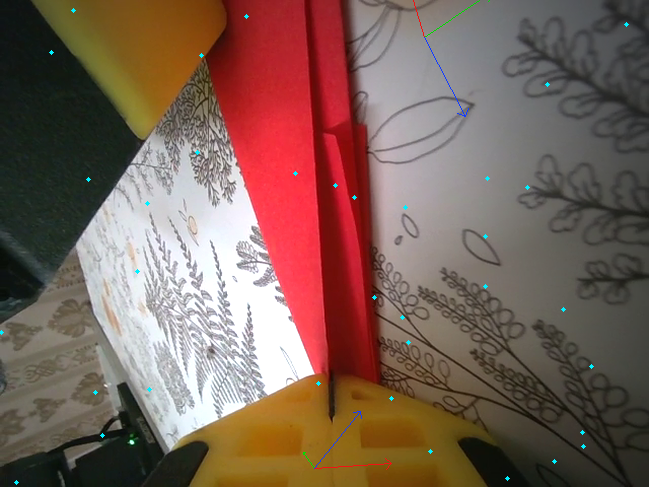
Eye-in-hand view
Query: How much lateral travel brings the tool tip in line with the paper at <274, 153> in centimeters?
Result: left: 1.3 cm
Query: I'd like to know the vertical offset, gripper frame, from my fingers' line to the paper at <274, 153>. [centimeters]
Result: up: 5.2 cm
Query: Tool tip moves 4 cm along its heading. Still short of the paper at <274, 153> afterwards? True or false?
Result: false
